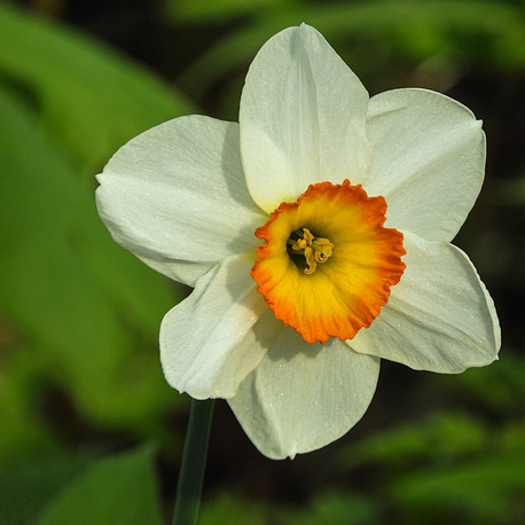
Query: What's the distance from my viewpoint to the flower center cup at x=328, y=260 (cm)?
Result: 19.7 cm
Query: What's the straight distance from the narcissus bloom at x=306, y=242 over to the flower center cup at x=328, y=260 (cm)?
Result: 0.6 cm
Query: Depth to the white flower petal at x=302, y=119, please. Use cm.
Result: 18.1 cm
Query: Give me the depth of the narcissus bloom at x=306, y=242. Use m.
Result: 0.193 m
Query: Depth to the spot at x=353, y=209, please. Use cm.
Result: 18.5 cm
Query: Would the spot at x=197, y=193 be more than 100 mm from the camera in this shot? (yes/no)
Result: Yes
